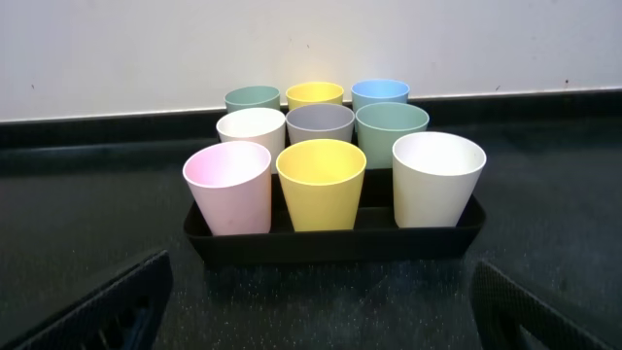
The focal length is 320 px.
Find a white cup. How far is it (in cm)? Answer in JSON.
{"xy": [439, 159], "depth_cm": 30.1}
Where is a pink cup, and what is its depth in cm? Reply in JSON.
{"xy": [227, 168], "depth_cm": 31.3}
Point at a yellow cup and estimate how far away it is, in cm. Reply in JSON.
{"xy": [321, 164], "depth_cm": 30.3}
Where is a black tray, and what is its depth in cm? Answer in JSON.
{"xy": [376, 242], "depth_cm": 27.2}
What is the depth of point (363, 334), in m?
0.231
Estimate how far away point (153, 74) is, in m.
0.491
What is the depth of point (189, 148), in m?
0.509
